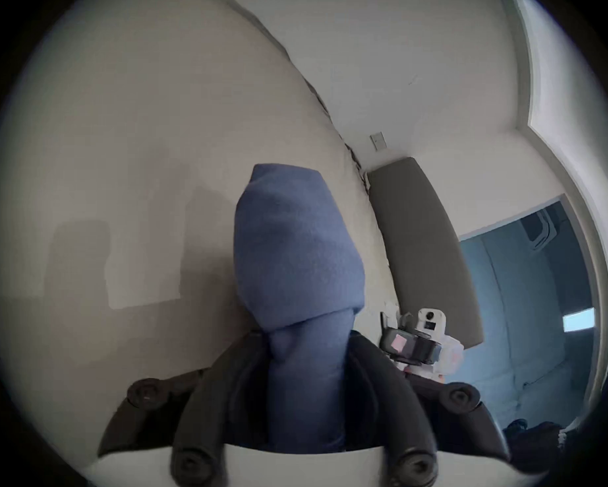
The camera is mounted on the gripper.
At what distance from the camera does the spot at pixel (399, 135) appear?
Roughly 1.20 meters
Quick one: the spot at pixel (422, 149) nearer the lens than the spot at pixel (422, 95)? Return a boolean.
False
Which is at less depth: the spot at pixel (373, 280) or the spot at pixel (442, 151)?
The spot at pixel (373, 280)
